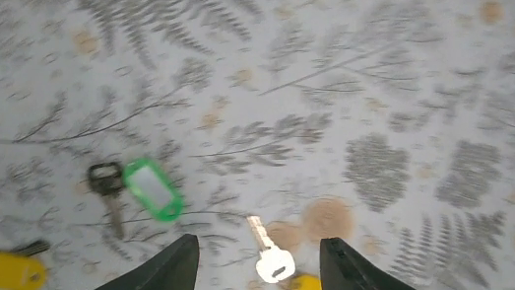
Query: What distance is the yellow key located at <2, 270> from the robot's fingertips (centimetres)? Roughly is fine. Write numbers in words.
Result: nineteen centimetres
